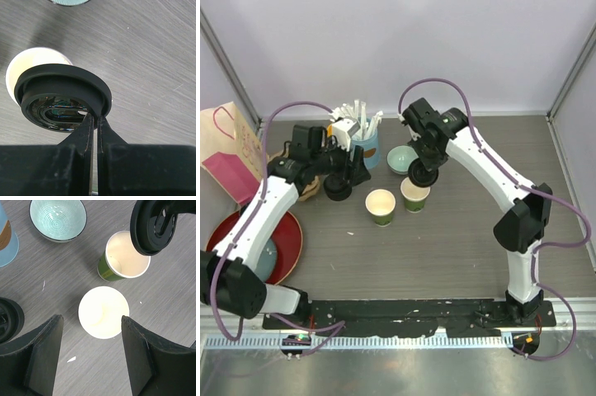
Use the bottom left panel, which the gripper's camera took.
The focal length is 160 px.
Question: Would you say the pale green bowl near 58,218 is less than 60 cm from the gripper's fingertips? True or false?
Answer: True.

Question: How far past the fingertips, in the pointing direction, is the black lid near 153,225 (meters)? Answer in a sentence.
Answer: The forward offset of the black lid near 153,225 from the gripper's fingertips along the gripper's pointing direction is 0.136 m.

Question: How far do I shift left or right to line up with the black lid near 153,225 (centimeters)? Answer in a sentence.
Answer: Compared with the fingertips, the black lid near 153,225 sits off to the side by 8.4 cm to the right.

